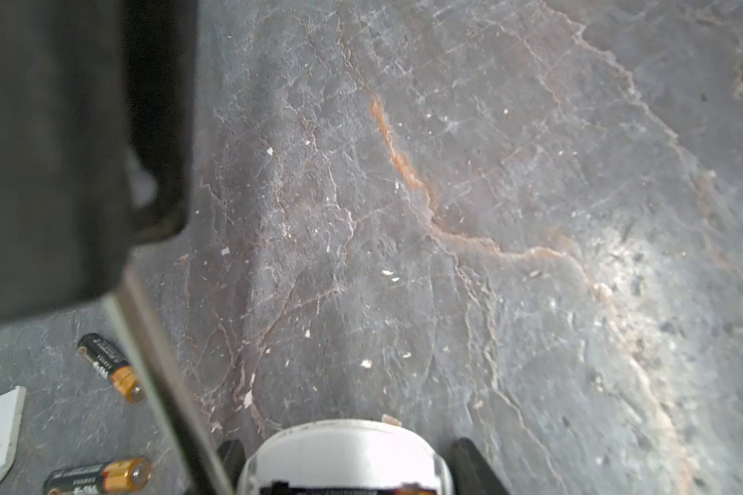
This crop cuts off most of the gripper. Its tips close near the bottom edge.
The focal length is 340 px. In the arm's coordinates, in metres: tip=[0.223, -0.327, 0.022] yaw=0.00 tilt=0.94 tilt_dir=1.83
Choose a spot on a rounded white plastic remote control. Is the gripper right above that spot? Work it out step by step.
Rounded white plastic remote control: pixel (342, 447)
Going straight down, the gripper lands at: (343, 466)
Offset right in the picture ≈ 0.002 m
Offset up in the picture ≈ 0.005 m
Picture right, in the arm's axes = (cos(yaw), sin(yaw)) = (cos(0.00), sin(0.00)) = (1.000, 0.000)
Picture up, in the arm's axes = (-sin(yaw), cos(yaw)) = (0.000, 1.000)
Move = offset right × picture right + offset up × picture up = 0.002 × (1.000, 0.000) + 0.005 × (0.000, 1.000) = (0.002, 0.005) m
Target = tip + move = (0.223, -0.327) + (0.002, 0.005) = (0.225, -0.322) m
Length of the move = √(0.002² + 0.005²) = 0.005 m
Lined up (within 0.02 m)? 0.005 < 0.02, so yes
